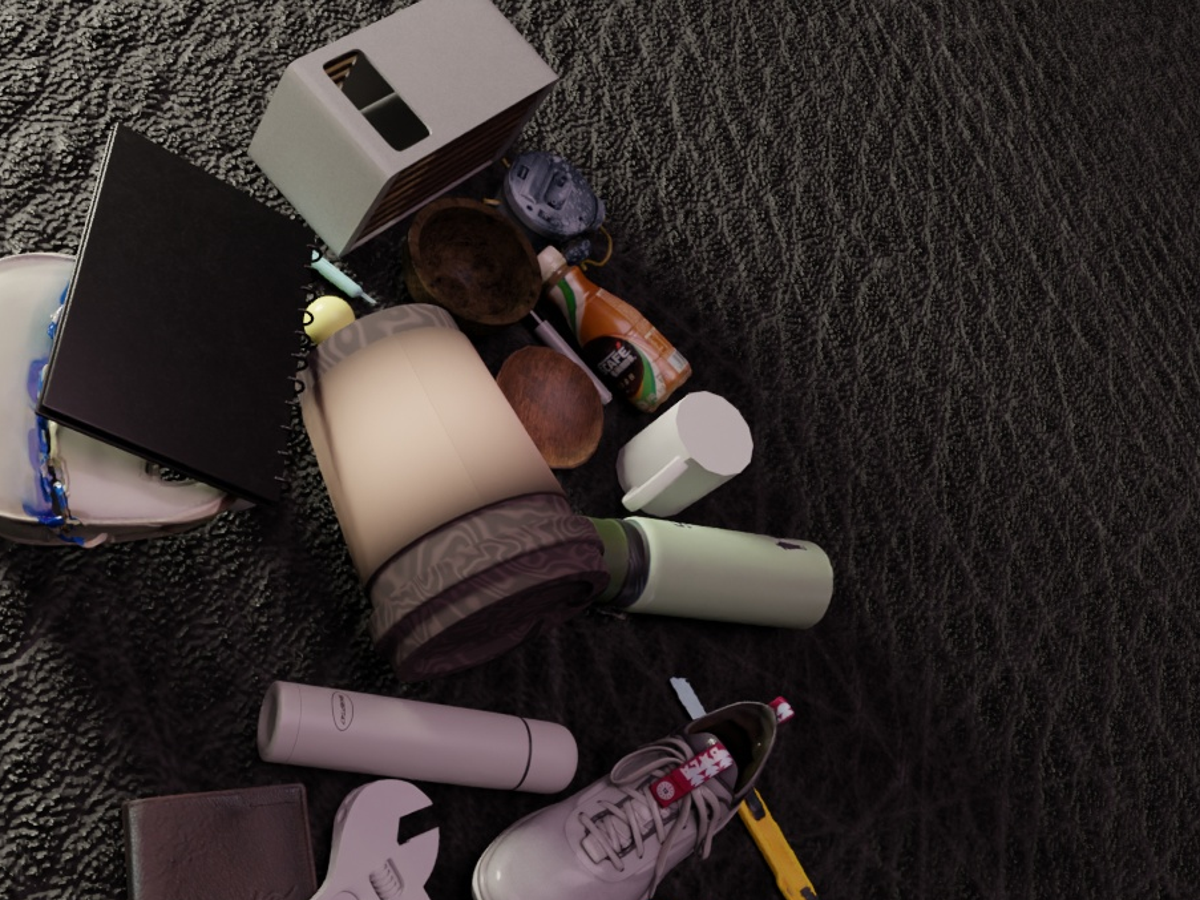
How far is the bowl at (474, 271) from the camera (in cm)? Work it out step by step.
Edge pixels: (406, 265), (539, 265)
True size across the line of sight: about 11.1 cm
Apparent size = 539 - 406 = 133 px
Focal length: about 1220 px
Depth = focal length * true size / apparent size = 1220 * 11.1 / 133 = 101.8 cm
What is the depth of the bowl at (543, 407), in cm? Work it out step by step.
Edge pixels: (519, 349), (587, 460)
True size across the line of sight: about 10.9 cm
Apparent size = sqrt((587 - 519)^2 + (460 - 349)^2) = 130 px
Depth = focal length * true size / apparent size = 1220 * 10.9 / 130 = 102.3 cm
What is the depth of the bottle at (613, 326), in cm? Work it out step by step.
Edge pixels: (544, 248), (668, 399)
True size across the line of sight: about 17.0 cm
Apparent size = sqrt((668 - 544)^2 + (399 - 248)^2) = 195 px
Depth = focal length * true size / apparent size = 1220 * 17.0 / 195 = 106.4 cm
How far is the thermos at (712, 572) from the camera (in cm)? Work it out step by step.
Edge pixels: (604, 561), (834, 585)
True size across the line of sight: about 18.6 cm
Apparent size = sqrt((834 - 604)^2 + (585 - 561)^2) = 231 px
Depth = focal length * true size / apparent size = 1220 * 18.6 / 231 = 98.2 cm
